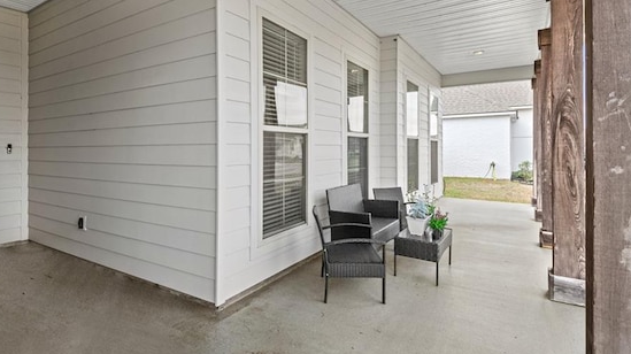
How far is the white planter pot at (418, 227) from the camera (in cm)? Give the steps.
Endpoints: (407, 229), (430, 229)
True size ~ 24.3 cm
Size in pixels = 430 - 407 = 23 px
Focal length ~ 340 px
Depth = focal length * true size / size in pixels = 340 * 24.3 / 23 = 359.2 cm
